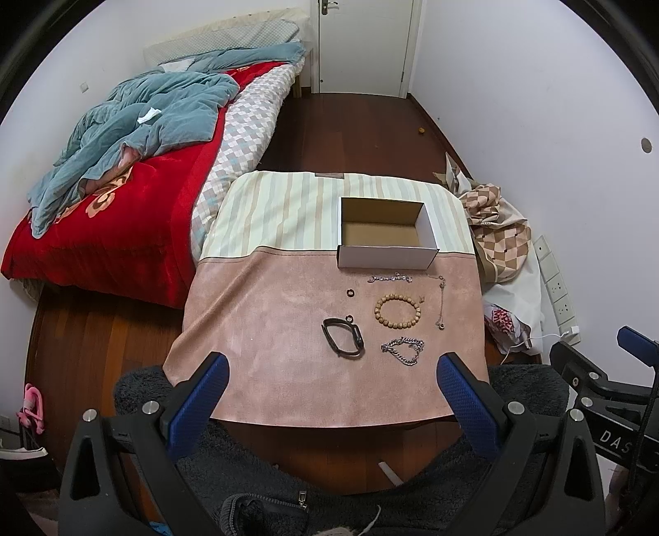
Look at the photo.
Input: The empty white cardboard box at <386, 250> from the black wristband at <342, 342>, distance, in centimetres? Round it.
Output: 17 cm
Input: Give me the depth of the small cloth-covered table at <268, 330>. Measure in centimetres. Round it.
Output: 41 cm
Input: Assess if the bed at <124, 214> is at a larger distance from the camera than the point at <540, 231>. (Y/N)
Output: N
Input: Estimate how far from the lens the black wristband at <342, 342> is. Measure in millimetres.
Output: 407 mm
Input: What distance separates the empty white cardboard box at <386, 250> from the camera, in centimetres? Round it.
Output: 43 cm
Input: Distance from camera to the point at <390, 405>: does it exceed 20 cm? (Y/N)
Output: Y
